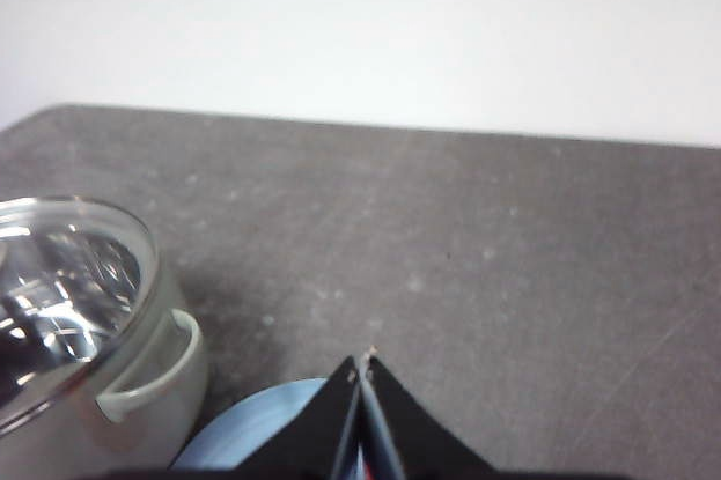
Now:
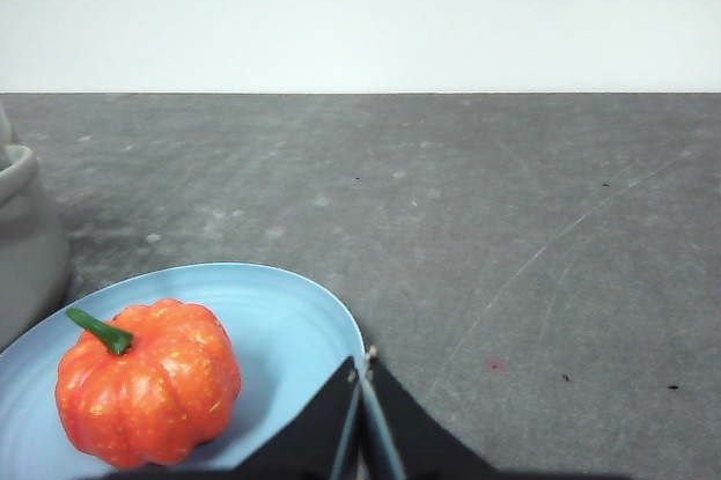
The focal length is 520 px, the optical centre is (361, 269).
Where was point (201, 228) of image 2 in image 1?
[309, 311]
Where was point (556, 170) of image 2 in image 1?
[647, 262]
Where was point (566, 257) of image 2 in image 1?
[652, 385]
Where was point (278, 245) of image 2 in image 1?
[379, 340]
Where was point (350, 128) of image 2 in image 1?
[439, 183]
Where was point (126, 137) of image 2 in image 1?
[229, 180]
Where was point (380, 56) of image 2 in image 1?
[470, 95]
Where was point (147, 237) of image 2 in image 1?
[262, 319]
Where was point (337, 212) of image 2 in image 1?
[431, 301]
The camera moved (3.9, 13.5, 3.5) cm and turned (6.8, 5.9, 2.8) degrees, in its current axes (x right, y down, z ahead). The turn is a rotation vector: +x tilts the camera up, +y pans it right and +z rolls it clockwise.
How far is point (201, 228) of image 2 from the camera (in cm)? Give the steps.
Match in image 1: (309, 311)
Lens distortion: small
With the camera's turn undone = (309, 311) rotated by (-6.8, -5.9, -2.8) degrees = (256, 379)
Parallax in y = 379 − 228 = 151 px
Pixels from centre = 379 − 269 = 110 px
Depth = (focal length × move down − pixels from centre × move ahead) ÷ parallax = (520 × 13.5 − 110 × 3.5) ÷ 151 = (7020 − 385) ÷ 151 = 6635 ÷ 151 = 43.9 cm
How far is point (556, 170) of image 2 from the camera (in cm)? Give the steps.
Match in image 1: (647, 262)
Lens distortion: small
With the camera's turn undone = (647, 262) rotated by (-6.8, -5.9, -2.8) degrees = (583, 311)
Parallax in y = 311 − 170 = 141 px
Pixels from centre = 311 − 269 = 42 px
Depth = (focal length × move down − pixels from centre × move ahead) ÷ parallax = (520 × 13.5 − 42 × 3.5) ÷ 141 = (7020 − 147) ÷ 141 = 6873 ÷ 141 = 48.7 cm
